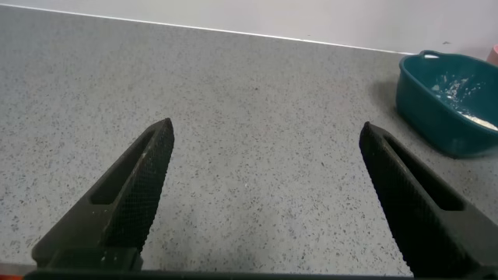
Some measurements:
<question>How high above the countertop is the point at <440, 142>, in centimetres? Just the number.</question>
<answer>1.8</answer>
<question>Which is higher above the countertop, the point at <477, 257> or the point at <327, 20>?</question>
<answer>point at <477, 257></answer>
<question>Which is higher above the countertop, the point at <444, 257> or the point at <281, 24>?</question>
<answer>point at <444, 257></answer>
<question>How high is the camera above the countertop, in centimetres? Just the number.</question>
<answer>26.1</answer>
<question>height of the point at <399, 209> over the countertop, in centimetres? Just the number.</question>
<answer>18.4</answer>
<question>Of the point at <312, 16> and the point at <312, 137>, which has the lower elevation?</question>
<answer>point at <312, 137></answer>
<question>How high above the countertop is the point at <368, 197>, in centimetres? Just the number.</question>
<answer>0.0</answer>
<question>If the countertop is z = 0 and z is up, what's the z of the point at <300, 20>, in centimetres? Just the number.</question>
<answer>4.6</answer>
